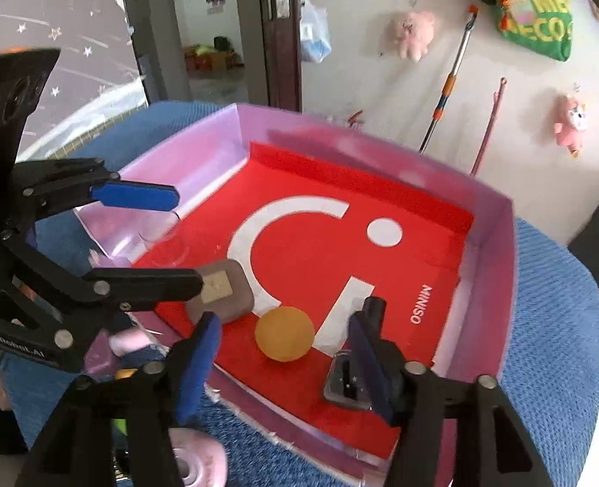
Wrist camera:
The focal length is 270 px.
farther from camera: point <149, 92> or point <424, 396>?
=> point <149, 92>
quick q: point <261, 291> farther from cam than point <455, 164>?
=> nope
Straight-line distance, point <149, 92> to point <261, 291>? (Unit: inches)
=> 95.8
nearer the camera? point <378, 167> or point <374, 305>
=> point <374, 305>
